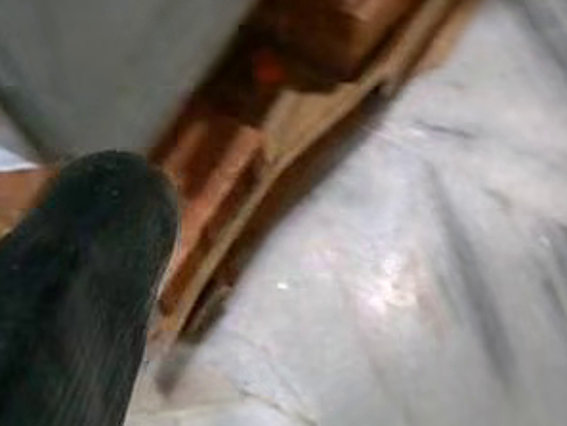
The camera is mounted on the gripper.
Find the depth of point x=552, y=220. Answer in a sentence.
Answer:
It's 81.9 centimeters away.
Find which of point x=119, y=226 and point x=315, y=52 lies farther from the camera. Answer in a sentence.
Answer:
That's point x=315, y=52.
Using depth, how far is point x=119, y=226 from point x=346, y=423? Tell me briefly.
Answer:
70.4 centimeters or so.
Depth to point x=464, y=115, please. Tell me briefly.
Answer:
Maybe 87.2 centimeters.
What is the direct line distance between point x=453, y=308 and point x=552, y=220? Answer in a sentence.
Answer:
That's roughly 14.9 centimeters.
